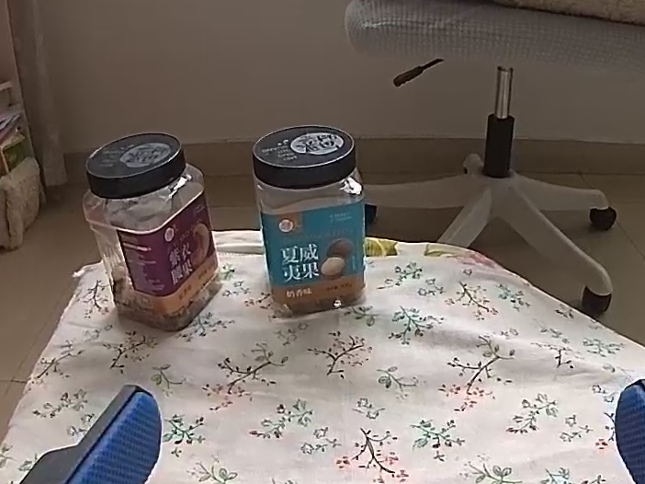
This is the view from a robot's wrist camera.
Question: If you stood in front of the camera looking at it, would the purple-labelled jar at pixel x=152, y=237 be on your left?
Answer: no

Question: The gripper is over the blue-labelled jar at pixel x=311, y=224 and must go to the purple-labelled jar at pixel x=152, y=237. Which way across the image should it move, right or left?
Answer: left

